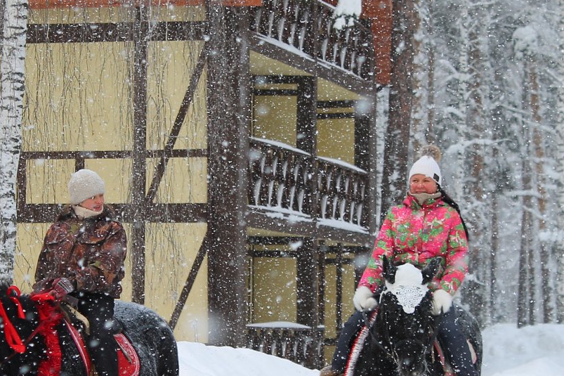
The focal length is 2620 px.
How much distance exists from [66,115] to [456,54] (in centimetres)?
2956

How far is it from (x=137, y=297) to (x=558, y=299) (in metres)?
23.9

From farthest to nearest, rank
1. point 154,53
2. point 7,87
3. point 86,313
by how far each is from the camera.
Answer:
point 154,53 → point 7,87 → point 86,313

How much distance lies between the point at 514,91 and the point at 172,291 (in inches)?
1546

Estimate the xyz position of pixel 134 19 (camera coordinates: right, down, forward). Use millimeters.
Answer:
(-1703, -1947, 30235)

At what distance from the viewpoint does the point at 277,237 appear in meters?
46.1

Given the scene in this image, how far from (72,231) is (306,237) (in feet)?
97.0

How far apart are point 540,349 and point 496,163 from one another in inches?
803

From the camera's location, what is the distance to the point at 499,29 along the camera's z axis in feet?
236

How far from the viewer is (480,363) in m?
16.7

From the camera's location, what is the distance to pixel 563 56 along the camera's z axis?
5761 centimetres

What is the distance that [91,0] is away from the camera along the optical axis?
34675 millimetres

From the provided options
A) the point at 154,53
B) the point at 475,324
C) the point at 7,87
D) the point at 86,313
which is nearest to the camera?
the point at 86,313

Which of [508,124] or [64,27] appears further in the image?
[508,124]

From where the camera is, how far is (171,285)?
37108 mm

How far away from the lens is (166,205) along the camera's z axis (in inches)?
1458

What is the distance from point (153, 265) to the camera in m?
37.3

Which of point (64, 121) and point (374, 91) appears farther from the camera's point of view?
point (374, 91)

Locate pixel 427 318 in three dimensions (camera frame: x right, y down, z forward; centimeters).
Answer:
(82, 74, 1483)

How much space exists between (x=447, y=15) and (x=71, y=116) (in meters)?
29.9

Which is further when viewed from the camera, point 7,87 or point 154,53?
point 154,53

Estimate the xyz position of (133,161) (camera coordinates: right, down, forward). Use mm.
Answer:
(-2053, -361, 36248)

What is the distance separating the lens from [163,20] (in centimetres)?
3629
